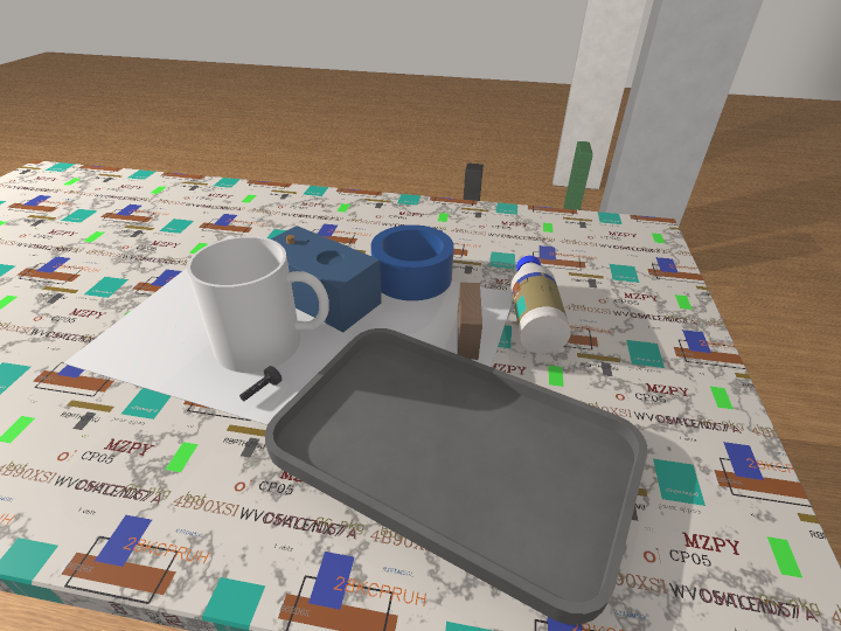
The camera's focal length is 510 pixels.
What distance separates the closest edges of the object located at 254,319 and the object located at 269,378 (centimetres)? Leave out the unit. 1.1
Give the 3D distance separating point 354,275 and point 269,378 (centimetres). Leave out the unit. 13.9
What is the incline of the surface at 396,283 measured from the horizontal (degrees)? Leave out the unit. 90
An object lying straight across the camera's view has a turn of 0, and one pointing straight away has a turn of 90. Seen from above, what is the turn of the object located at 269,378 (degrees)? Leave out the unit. 54
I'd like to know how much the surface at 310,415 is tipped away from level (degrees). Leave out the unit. 0
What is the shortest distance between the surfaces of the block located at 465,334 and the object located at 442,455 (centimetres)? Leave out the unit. 1.1
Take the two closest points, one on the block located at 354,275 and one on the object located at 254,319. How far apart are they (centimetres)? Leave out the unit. 1.8
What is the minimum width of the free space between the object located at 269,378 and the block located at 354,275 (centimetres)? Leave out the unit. 9.4
